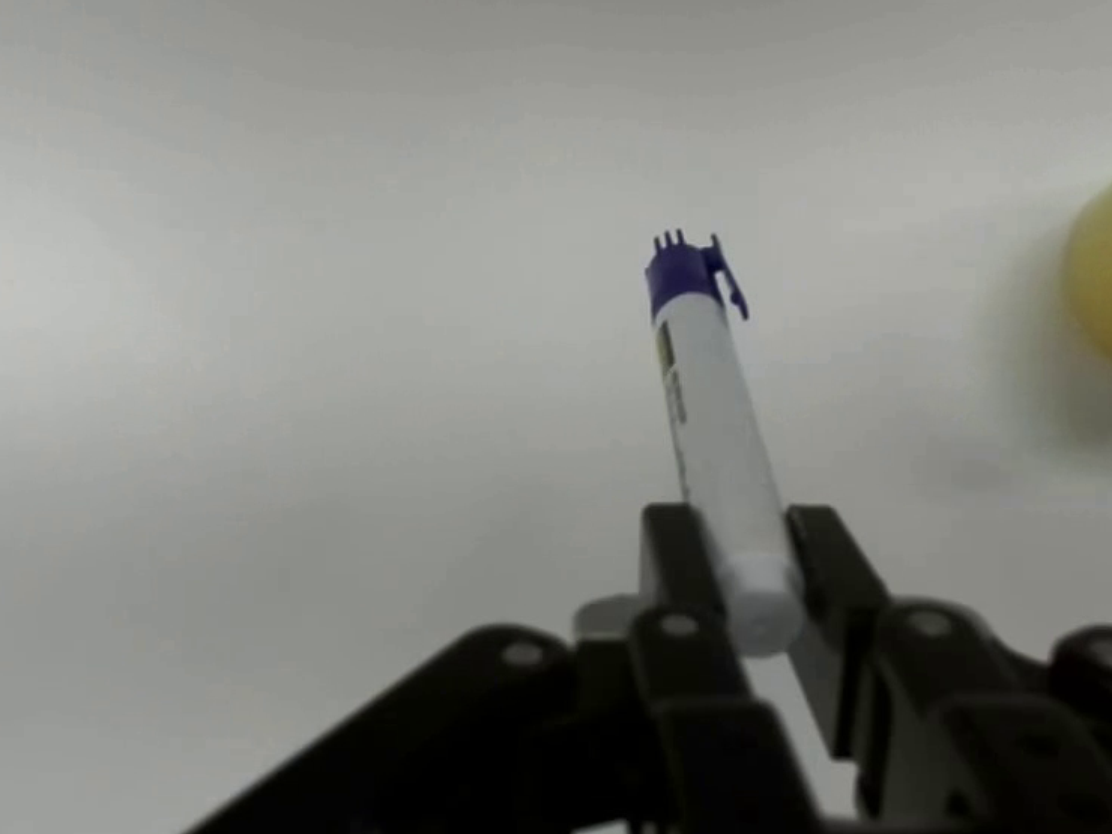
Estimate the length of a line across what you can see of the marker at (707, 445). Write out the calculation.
Actual size ≈ 1.4 cm
Edge pixels: (675, 452), (759, 435)
Size in the image = √((759 − 675)² + (452 − 435)²) = 86 px
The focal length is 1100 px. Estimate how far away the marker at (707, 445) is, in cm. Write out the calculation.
Distance from the camera = focal length × actual size ÷ size in the image = 1100 × 1.4 ÷ 86 = 17.9 cm
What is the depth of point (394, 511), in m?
0.419
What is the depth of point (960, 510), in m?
0.394
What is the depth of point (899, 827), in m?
0.098
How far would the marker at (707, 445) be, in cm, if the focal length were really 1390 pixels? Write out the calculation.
Distance from the camera = focal length × actual size ÷ size in the image = 1390 × 1.4 ÷ 86 = 22.6 cm
